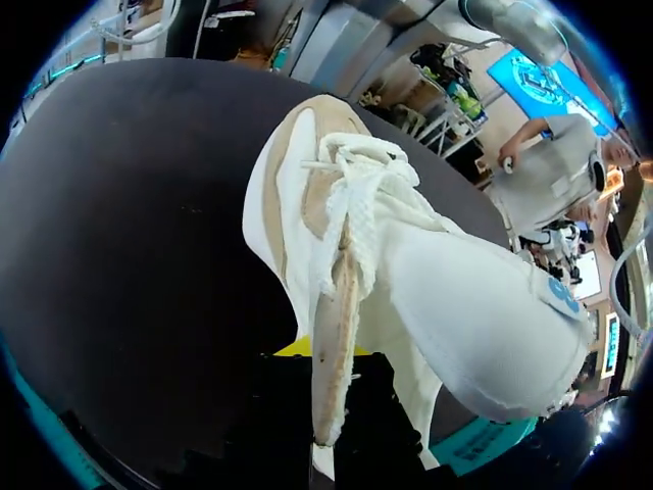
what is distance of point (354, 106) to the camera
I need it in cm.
38.0
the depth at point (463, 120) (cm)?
138.2
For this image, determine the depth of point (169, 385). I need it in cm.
12.8
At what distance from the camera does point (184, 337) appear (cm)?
15.1
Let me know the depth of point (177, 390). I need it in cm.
12.9
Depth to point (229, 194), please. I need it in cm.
21.1
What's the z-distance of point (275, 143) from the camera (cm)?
12.2
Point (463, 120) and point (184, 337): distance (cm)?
223.1
